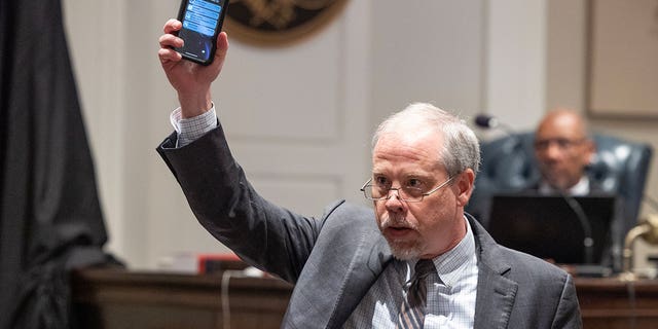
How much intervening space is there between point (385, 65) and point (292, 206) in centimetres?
95

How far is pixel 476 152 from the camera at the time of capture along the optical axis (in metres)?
4.64

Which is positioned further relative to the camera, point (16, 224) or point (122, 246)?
point (122, 246)

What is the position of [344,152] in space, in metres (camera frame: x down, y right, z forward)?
(-0.06, 0.08, 11.29)

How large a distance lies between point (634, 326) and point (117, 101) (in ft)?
14.1

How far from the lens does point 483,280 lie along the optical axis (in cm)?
450

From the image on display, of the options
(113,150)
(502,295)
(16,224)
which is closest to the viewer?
(502,295)

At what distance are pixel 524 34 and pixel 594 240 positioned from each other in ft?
12.9

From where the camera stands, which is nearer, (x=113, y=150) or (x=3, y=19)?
(x=3, y=19)

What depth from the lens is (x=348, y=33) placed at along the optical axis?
36.9ft

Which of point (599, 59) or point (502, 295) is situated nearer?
point (502, 295)

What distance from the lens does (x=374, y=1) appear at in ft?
37.3

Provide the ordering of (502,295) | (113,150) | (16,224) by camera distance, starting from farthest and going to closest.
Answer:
(113,150), (16,224), (502,295)

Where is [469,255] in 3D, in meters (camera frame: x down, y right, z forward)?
(0.19, 0.30, 4.65)

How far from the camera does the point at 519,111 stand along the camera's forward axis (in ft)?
37.8

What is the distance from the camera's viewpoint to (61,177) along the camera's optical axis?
8019 millimetres

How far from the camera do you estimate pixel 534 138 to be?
402 inches

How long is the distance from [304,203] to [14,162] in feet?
11.2

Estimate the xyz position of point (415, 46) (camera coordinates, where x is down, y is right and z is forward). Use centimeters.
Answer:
(-62, 46, 1144)

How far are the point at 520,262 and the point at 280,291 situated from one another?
2.23 meters

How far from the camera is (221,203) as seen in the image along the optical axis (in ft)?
14.1

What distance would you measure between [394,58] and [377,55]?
0.09 metres

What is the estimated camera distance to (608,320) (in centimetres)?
673
